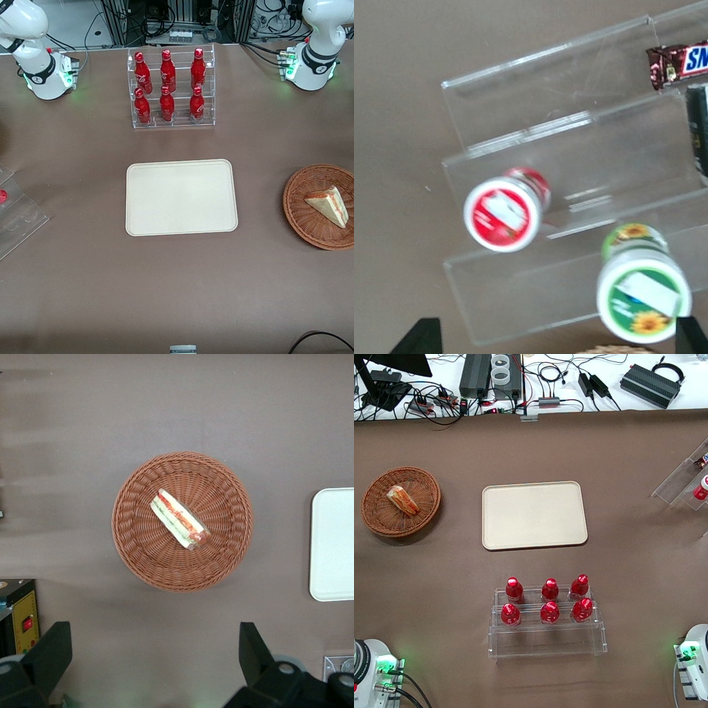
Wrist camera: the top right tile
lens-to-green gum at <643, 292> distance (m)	0.234
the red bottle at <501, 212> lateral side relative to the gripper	left
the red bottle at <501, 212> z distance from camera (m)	0.295
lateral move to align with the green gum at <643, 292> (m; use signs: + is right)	+0.043
